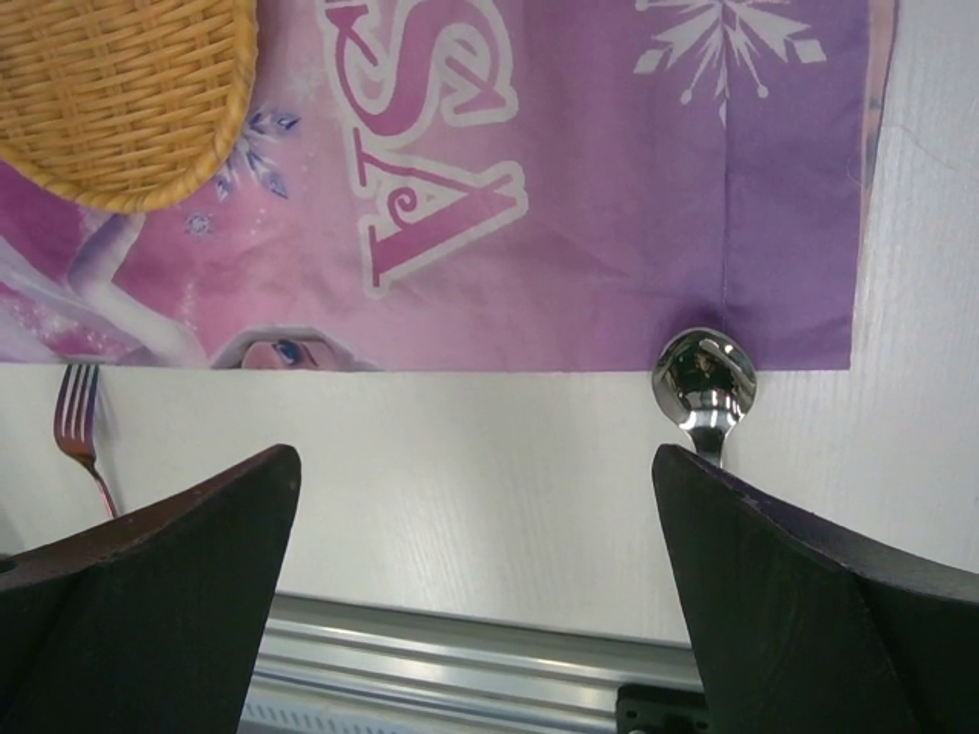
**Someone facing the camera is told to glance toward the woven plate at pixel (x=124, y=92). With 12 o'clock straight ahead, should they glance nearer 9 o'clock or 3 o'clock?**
3 o'clock

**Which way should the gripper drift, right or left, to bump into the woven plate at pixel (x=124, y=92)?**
Left

